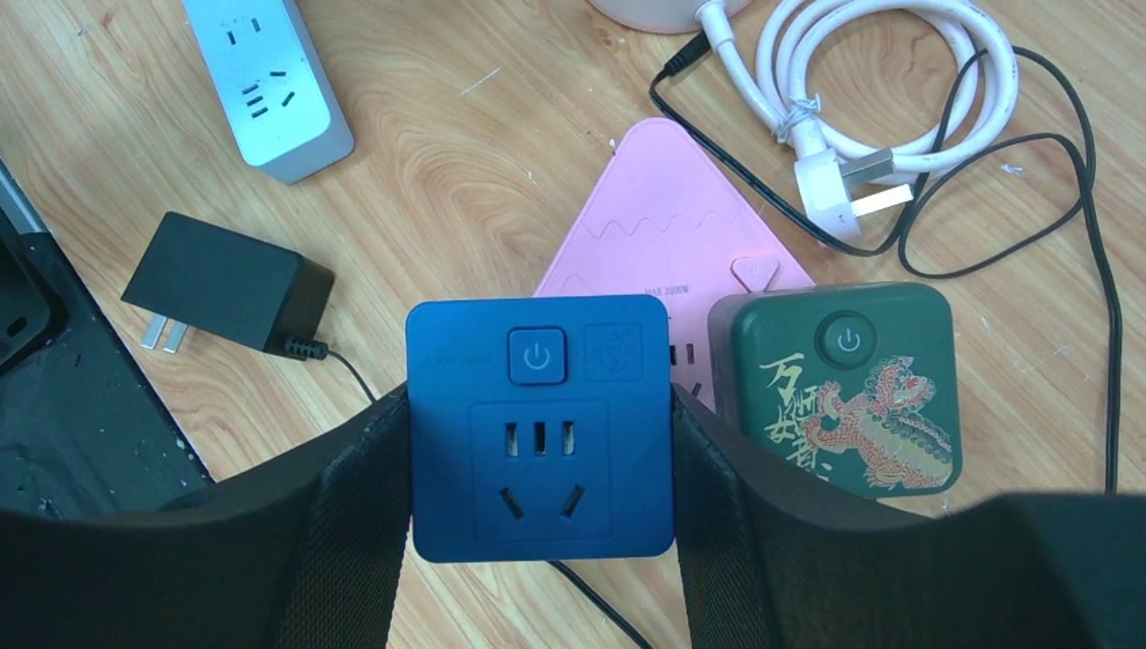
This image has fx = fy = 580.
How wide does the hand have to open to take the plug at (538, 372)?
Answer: approx. 5.6 centimeters
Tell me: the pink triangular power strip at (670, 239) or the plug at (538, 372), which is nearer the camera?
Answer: the plug
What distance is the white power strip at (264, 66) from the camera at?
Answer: approx. 25.9 centimeters
